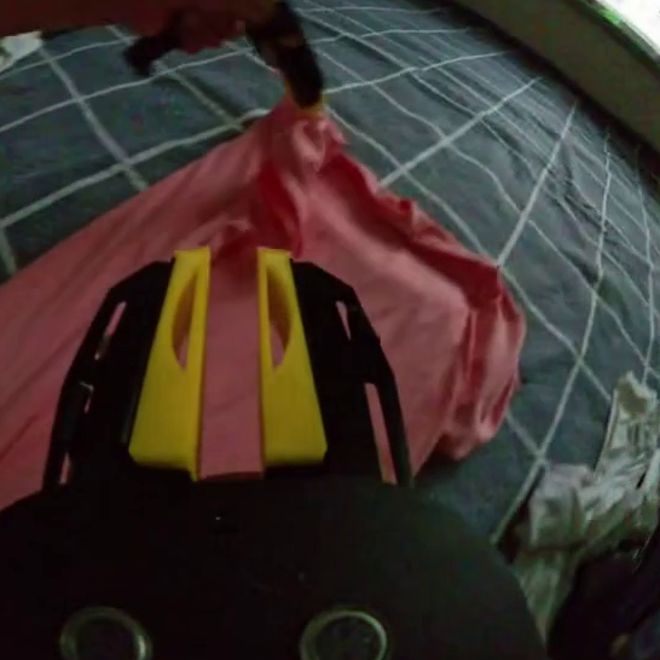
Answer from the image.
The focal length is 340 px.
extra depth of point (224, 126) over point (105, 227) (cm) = 10.4
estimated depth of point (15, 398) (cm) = 18.7
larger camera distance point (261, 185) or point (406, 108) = point (406, 108)
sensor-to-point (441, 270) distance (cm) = 38.2
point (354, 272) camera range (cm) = 33.9
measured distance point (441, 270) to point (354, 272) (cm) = 11.3
